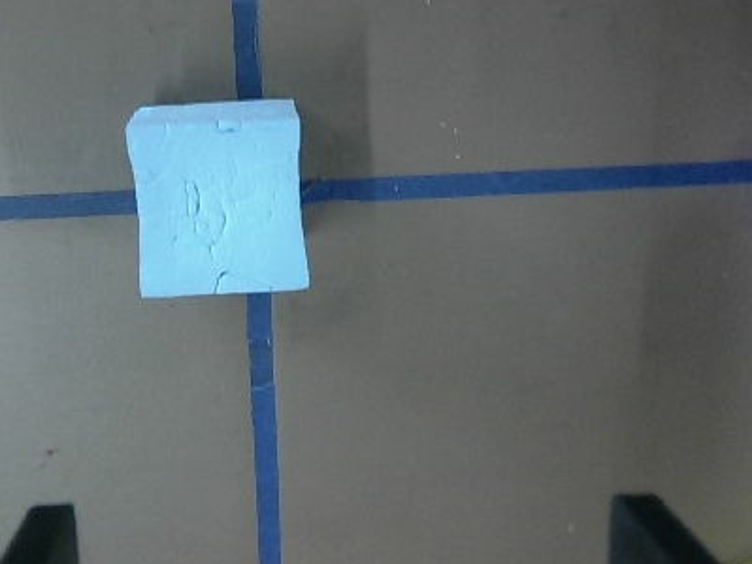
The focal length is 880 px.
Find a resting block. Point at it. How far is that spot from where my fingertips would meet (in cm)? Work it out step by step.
Where the fingertips would meet: pixel (337, 519), depth ≈ 16.0 cm
Resting block: pixel (213, 165), depth ≈ 29.3 cm
Ahead = object depth − fingertip depth = 29.3 − 16.0 = 13.3 cm
Right of the fingertips ≈ -3.2 cm
Down from the fingertips ≈ -7.1 cm
Distance = √(ahead² + right² + down²) = √(13.3² + (-3.2)² + (-7.1)²) = 15.4 cm
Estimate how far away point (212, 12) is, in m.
0.337
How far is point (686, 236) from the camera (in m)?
0.367
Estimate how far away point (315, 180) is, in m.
0.355
